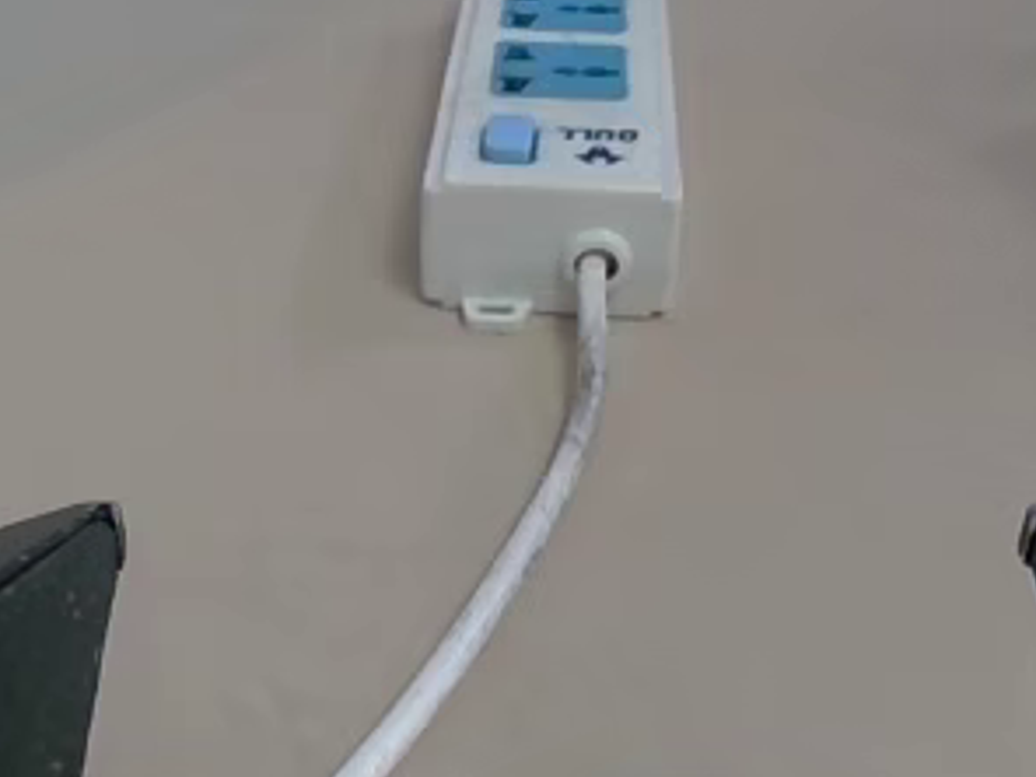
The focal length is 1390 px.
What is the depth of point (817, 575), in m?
0.24
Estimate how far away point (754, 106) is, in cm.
37.6
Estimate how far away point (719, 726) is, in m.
0.21
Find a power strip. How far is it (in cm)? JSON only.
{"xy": [551, 169], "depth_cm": 27.6}
